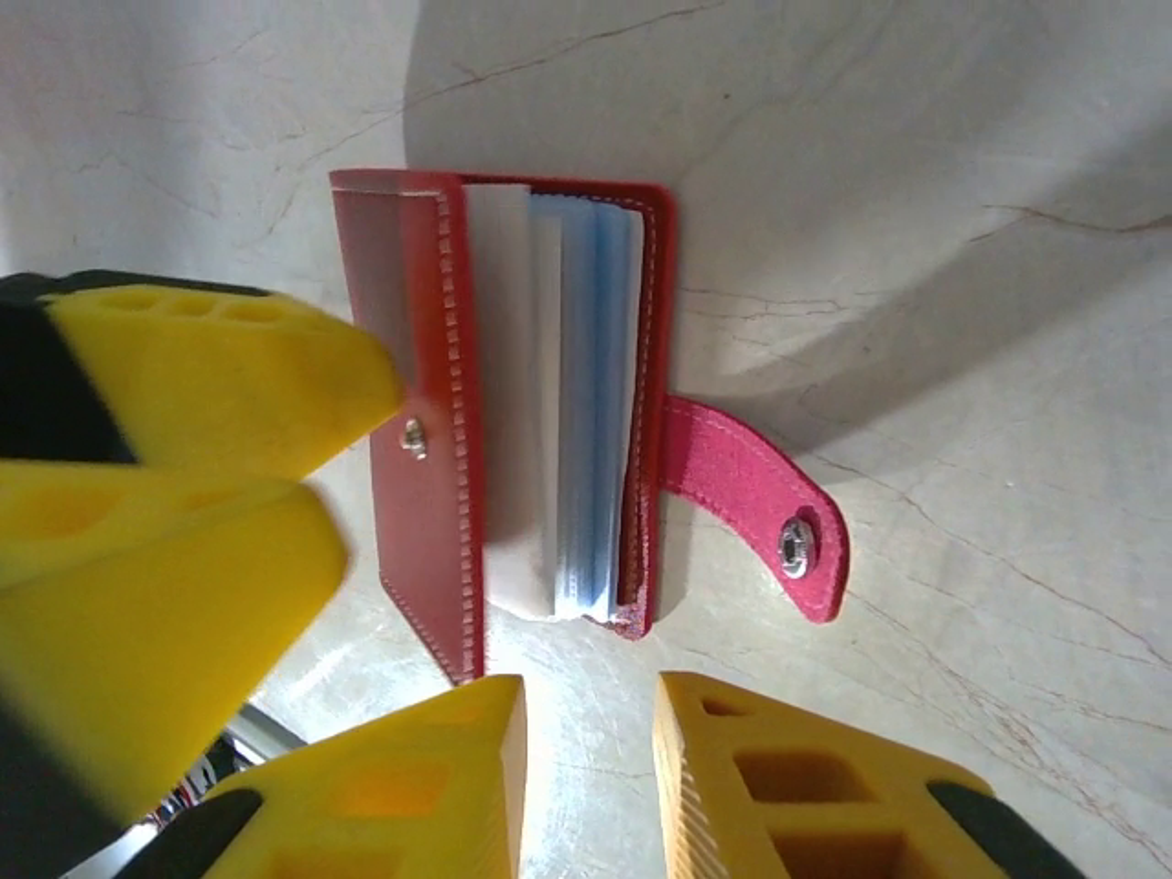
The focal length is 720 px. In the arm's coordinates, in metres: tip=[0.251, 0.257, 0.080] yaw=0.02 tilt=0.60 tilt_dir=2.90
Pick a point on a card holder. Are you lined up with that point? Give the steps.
Card holder: pixel (400, 218)
Spot straight below the gripper: (764, 532)
Gap right in the image ~ -0.062 m
Gap up in the image ~ 0.060 m
Image right, in the arm's axes = (cos(yaw), sin(yaw)) = (cos(0.02), sin(0.02)) = (1.000, 0.020)
Image up, in the arm's axes = (-sin(yaw), cos(yaw)) = (-0.020, 1.000)
Move = gap right * image right + gap up * image up = -0.062 * (1.000, 0.020) + 0.060 * (-0.020, 1.000) = (-0.063, 0.059) m
Target = tip + move = (0.251, 0.257) + (-0.063, 0.059) = (0.188, 0.316) m
Length of the move = sqrt((-0.063)**2 + 0.059**2) = 0.086 m
Lined up (within 0.02 m)? 0.086 >= 0.02, so no
